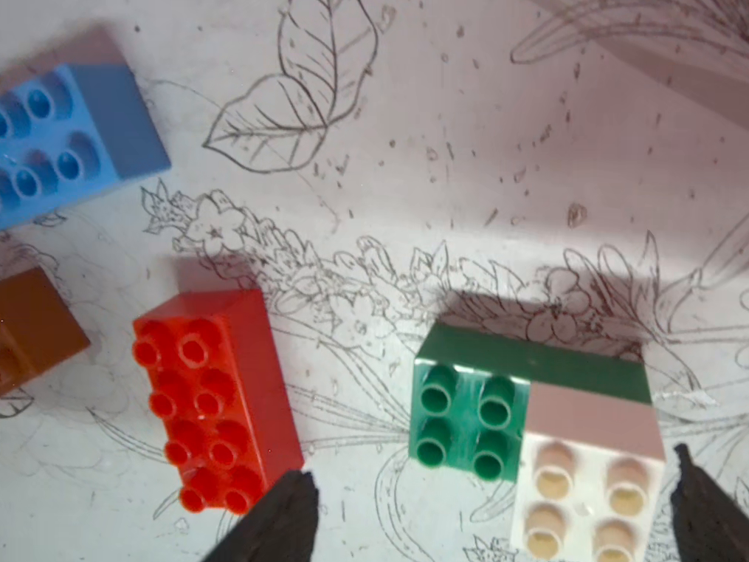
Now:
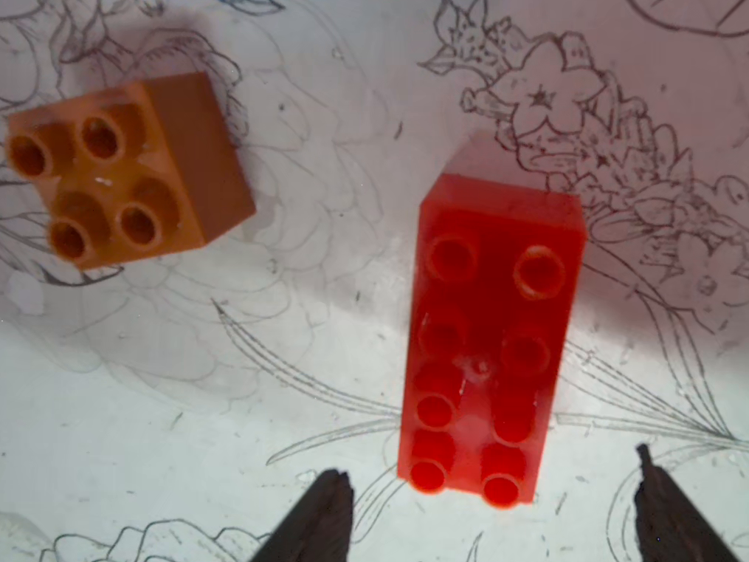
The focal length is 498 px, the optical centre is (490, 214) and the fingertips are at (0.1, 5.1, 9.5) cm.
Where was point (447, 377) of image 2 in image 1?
[176, 432]
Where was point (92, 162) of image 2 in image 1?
out of view
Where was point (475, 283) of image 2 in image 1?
[163, 366]
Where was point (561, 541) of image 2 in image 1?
[357, 542]
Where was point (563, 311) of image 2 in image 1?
[221, 371]
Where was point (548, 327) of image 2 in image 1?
[216, 384]
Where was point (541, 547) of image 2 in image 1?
[345, 550]
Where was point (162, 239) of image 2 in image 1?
[8, 378]
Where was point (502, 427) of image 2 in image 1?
[218, 457]
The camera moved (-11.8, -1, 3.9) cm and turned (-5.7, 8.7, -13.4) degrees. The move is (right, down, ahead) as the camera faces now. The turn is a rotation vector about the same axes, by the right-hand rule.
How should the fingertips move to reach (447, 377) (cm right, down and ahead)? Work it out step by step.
Match in image 1: (176, 432)
Lens distortion: small
With the camera's turn undone = (176, 432) rotated by (5.7, -8.7, 13.4) degrees = (29, 305)
Shift in x = 29 − 447 = -418 px
Pixels from centre = 29 − 490 = -461 px
Depth = (focal length × move right − pixels from centre × move ahead) ÷ shift = (498 × (-11.8) − (-461) × 3.9) ÷ (-418) = (-5876.4 − (-1797.9)) ÷ (-418) = -4078.5 ÷ (-418) = 9.8 cm
Right of the camera ≈ -0.8 cm
Down from the camera ≈ 3.0 cm
Offset = (right, down, depth) − fingertips = (-0.8, 3.0, 9.8) − (0.1, 5.1, 9.5) = (-0.9, -2.1, 0.3) cm
Is that point where the fingertips would close? maybe
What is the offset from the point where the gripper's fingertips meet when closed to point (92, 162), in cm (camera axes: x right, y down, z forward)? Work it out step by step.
Match in image 1: out of view, so can't triangulate
Depth ≈ 9.7 cm
Right of the camera = (x − centre x) × depth ÷ focal length = (92 − 490) × 9.7 ÷ 498 = -7.8 cm
Down from the camera = (y − centre y) × depth ÷ focal length = (162 − 214) × 9.7 ÷ 498 = -1.0 cm
Offset = (right, down, depth) − fingertips = (-7.8, -1.0, 9.7) − (0.1, 5.1, 9.5) = (-7.9, -6.1, 0.2) cm
Is that point where the fingertips would close? no
